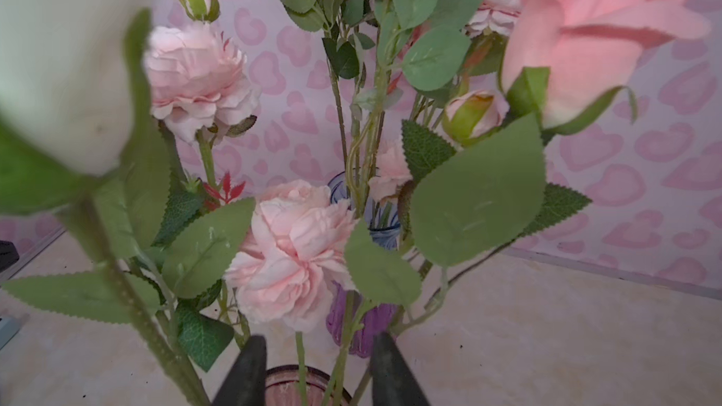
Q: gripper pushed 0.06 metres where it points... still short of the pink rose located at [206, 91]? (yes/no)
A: yes
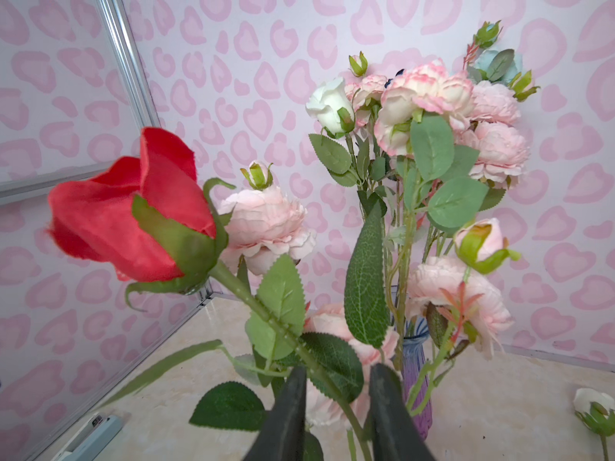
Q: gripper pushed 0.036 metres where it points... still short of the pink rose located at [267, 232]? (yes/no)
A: yes
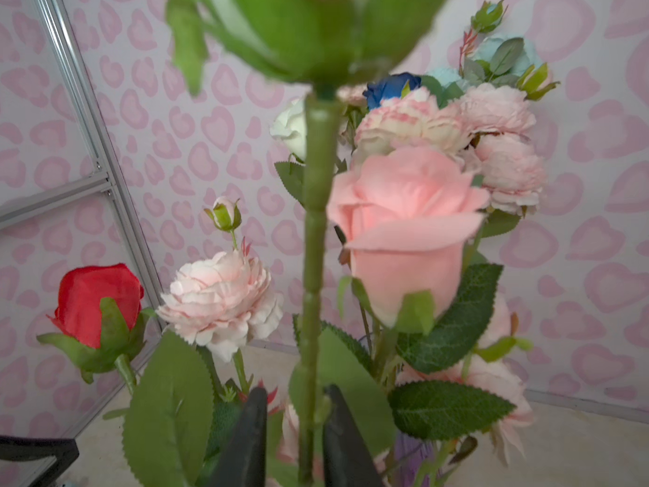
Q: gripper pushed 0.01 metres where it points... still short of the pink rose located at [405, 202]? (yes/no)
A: yes
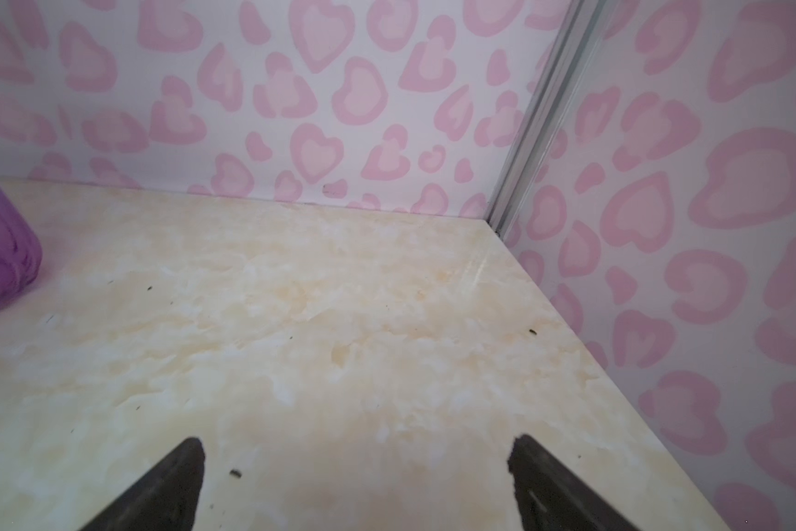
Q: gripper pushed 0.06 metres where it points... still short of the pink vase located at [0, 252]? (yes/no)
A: yes
